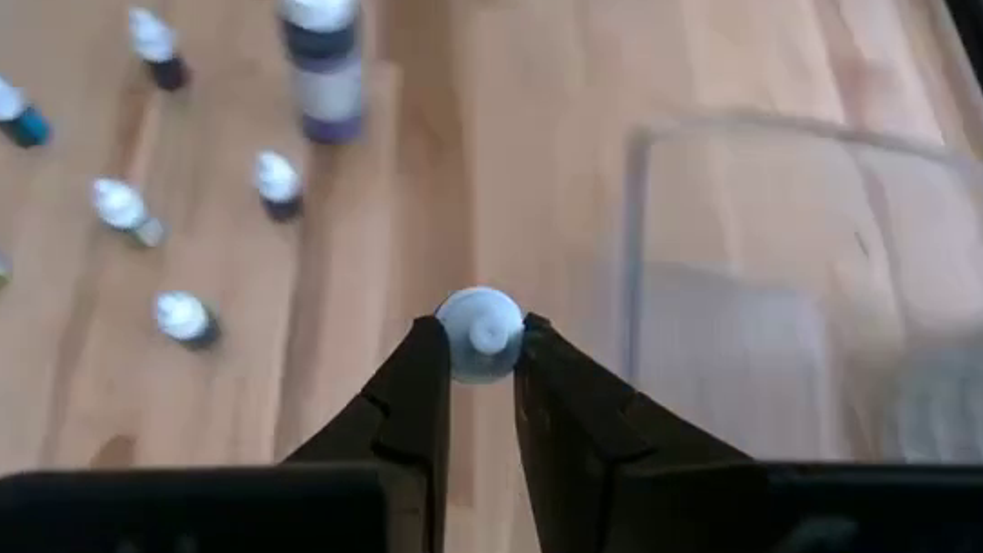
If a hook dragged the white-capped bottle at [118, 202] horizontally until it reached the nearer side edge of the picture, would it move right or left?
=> left
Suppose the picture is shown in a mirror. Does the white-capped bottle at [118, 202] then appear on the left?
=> no
